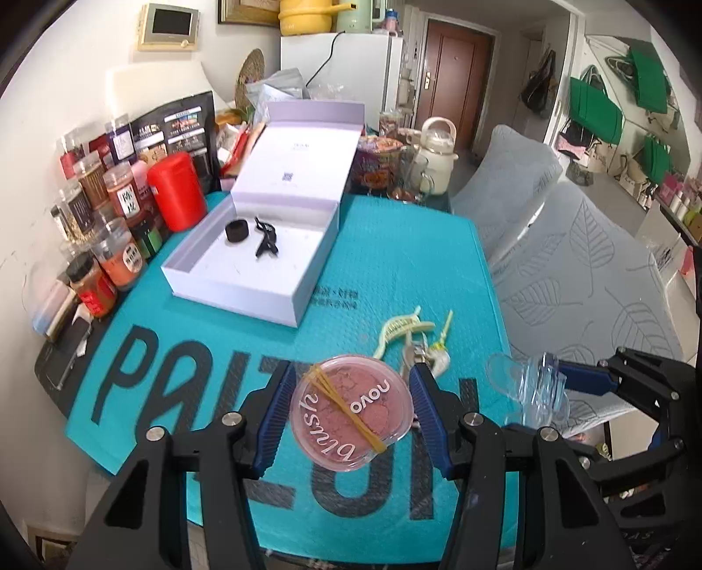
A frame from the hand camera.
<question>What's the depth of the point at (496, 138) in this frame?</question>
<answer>73.9 cm</answer>
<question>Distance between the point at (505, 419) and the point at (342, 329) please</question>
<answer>23.9 cm</answer>
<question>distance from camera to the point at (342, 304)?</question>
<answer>37.4 cm</answer>
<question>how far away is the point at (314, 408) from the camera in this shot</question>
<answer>10.5 cm</answer>
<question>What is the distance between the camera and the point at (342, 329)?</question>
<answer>34.6 cm</answer>
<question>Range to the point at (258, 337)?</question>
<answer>33.0 cm</answer>
